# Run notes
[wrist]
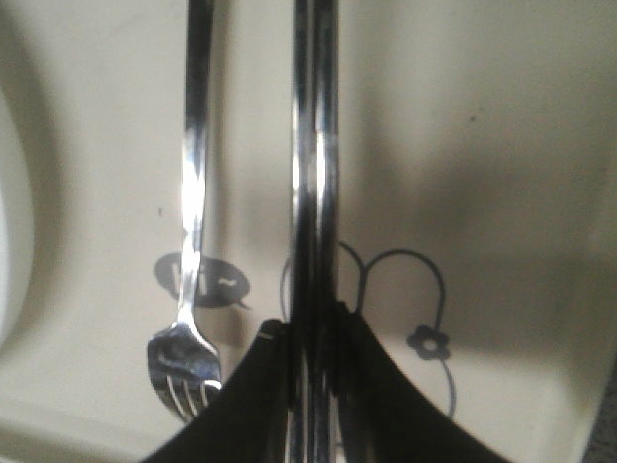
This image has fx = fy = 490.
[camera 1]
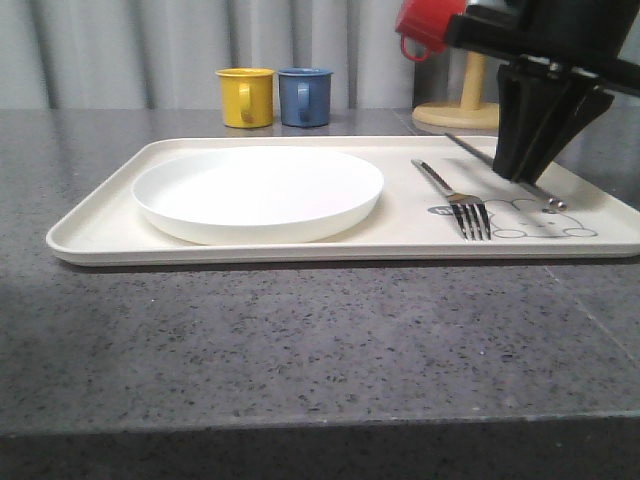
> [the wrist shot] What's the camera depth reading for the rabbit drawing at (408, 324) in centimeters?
14.1 centimeters
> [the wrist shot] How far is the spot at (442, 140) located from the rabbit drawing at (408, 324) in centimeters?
5.3 centimeters
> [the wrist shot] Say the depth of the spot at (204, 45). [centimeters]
12.9 centimeters
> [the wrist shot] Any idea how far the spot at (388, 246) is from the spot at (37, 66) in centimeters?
11.5 centimeters
